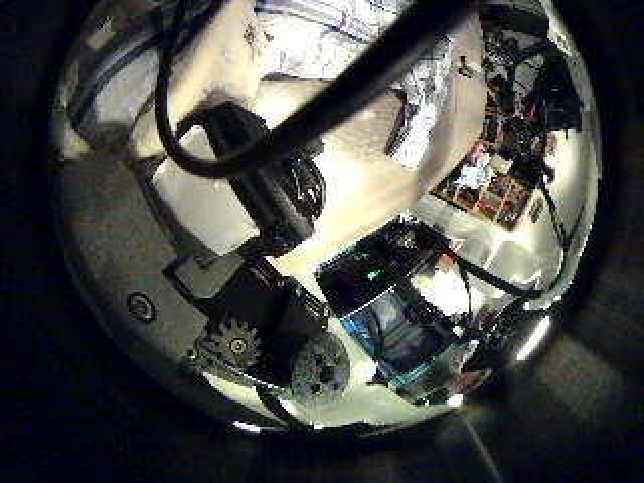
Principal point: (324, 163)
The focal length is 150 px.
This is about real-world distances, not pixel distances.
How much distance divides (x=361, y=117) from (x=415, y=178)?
0.665 feet

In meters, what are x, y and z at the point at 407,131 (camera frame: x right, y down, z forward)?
(0.130, -0.049, 0.217)

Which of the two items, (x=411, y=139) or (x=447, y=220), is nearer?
(x=411, y=139)

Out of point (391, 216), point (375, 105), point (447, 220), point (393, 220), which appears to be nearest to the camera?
point (375, 105)

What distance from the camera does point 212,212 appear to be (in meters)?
0.134

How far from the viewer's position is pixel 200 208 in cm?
12.6

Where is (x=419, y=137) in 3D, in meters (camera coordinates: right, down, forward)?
(0.167, -0.044, 0.238)

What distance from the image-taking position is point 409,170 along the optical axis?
26.7 cm

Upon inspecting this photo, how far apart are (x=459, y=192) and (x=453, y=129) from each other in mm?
2605

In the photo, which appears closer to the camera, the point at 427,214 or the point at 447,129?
the point at 447,129

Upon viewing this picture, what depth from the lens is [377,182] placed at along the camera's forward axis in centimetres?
23.4

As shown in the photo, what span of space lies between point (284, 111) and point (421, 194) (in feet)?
1.193

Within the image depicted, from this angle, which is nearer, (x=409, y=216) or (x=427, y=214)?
(x=427, y=214)

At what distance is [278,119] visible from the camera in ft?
0.453

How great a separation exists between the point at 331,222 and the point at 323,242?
4.2cm

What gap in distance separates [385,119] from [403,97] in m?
0.051

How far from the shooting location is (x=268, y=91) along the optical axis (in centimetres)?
12.5

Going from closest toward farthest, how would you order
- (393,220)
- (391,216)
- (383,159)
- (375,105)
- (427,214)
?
(375,105), (383,159), (391,216), (427,214), (393,220)

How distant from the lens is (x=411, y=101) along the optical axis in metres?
0.203

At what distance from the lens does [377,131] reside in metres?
0.198

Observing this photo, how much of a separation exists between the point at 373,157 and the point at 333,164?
0.066 m

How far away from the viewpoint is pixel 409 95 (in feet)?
0.649

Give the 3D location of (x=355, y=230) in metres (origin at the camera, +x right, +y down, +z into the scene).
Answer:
(0.054, 0.120, 0.254)
